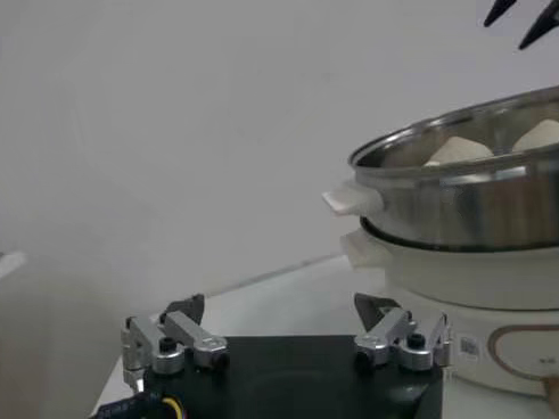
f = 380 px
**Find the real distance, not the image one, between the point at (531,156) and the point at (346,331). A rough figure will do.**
32cm

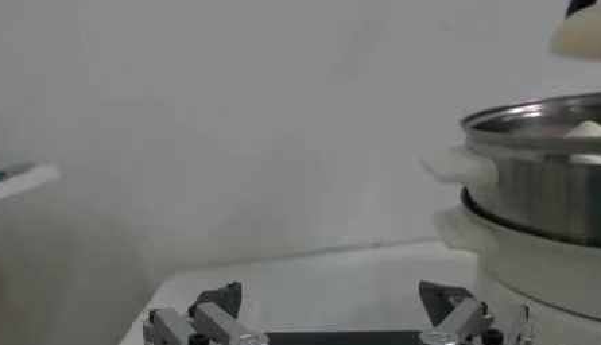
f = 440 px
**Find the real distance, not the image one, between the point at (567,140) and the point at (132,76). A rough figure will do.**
60cm

